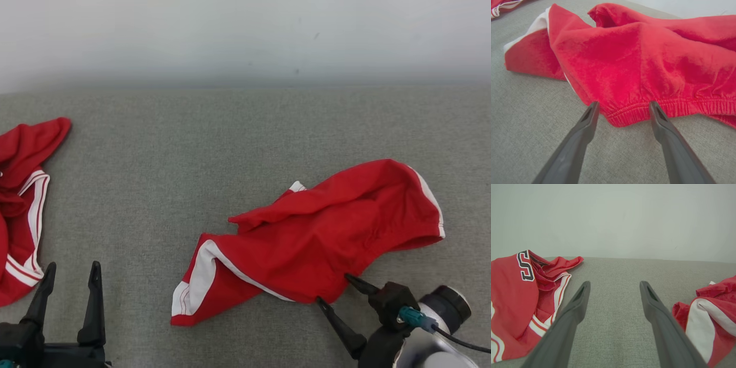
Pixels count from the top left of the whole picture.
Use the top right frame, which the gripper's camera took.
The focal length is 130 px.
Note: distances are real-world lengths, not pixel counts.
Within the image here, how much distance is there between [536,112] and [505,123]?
2.9cm

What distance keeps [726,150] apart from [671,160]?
0.265 ft

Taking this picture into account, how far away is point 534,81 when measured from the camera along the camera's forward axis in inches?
6.12

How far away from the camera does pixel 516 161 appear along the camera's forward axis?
113mm

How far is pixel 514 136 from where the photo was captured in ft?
0.41

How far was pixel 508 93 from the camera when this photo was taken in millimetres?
148

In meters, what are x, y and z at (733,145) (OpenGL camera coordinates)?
(0.110, -0.049, -0.100)

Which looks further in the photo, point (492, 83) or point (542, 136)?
point (492, 83)

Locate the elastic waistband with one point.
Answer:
(695, 107)

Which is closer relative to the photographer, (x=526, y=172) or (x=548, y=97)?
(x=526, y=172)

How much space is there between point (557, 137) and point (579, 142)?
0.06 meters

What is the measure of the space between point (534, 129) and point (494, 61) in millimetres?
117

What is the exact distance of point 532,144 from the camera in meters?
0.12

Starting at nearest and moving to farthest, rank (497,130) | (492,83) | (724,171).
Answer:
(724,171), (497,130), (492,83)

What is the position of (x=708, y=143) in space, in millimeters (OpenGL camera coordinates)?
(84, -46, -101)

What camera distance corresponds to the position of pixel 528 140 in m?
0.12

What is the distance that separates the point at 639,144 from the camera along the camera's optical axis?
0.11 m

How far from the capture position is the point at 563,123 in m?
0.13
